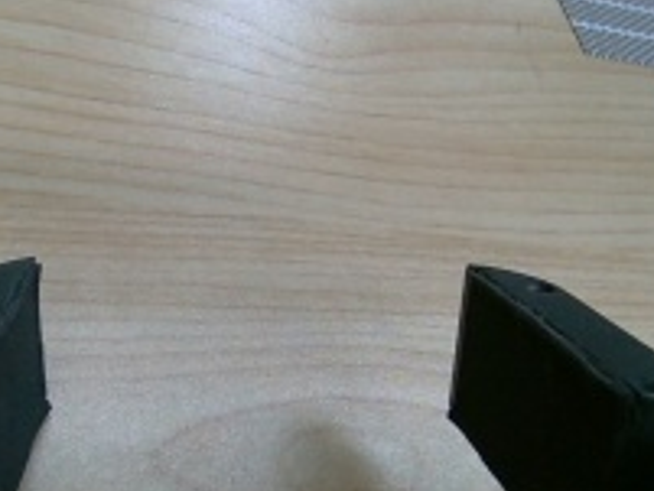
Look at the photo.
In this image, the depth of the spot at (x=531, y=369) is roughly 8.6 centimetres.
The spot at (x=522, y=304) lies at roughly 8.9 centimetres from the camera.
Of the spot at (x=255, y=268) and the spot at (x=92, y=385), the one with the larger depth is the spot at (x=255, y=268).
